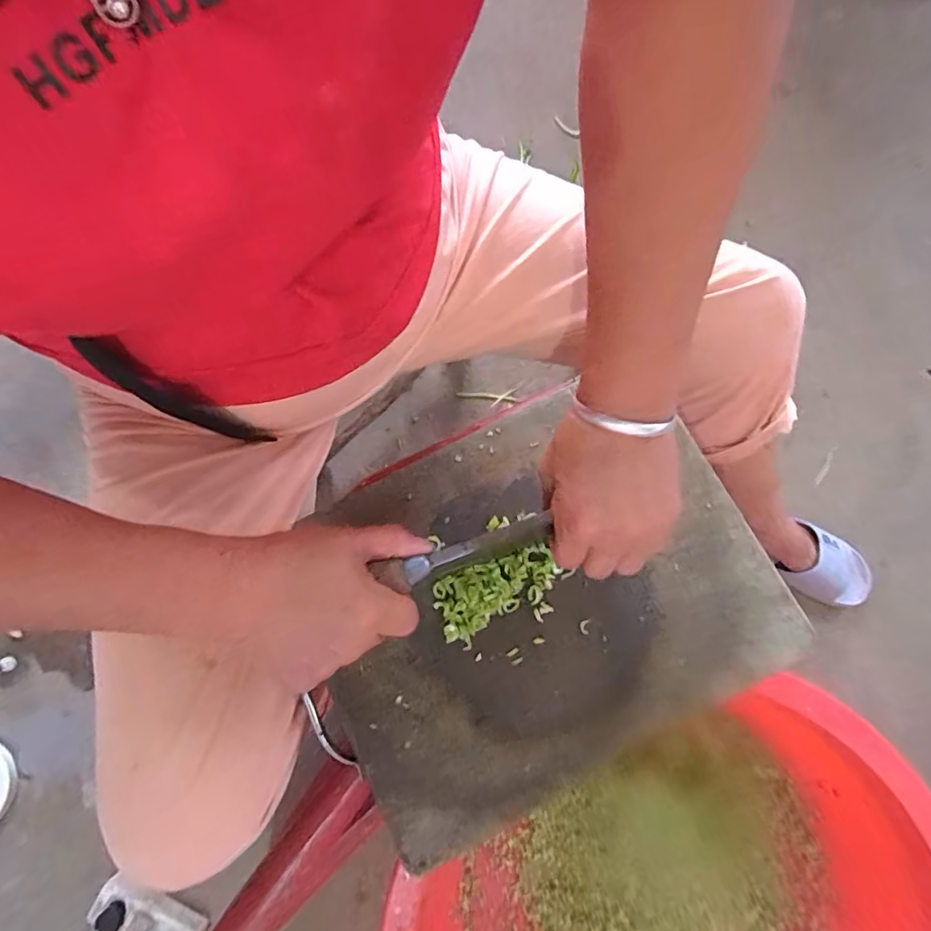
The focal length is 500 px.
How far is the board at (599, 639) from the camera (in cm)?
40.1
